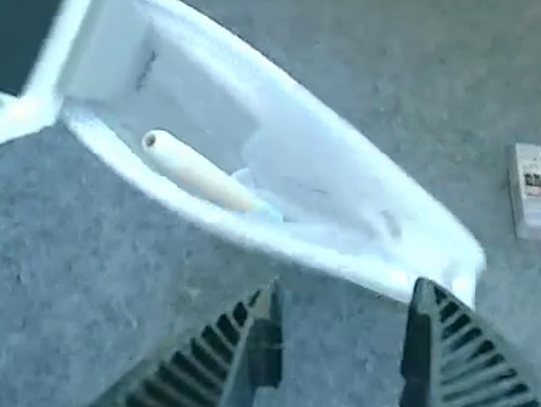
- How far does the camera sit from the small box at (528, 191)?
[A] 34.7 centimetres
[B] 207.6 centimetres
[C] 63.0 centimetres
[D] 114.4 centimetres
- A
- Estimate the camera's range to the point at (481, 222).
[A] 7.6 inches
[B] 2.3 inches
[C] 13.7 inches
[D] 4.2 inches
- C
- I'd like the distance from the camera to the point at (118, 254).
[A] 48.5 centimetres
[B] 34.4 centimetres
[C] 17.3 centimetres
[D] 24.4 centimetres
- B
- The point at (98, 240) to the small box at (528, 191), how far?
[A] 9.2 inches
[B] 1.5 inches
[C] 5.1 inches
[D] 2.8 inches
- A
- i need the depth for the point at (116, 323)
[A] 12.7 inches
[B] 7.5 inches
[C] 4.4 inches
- A
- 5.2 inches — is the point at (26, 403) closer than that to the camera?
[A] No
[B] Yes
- A
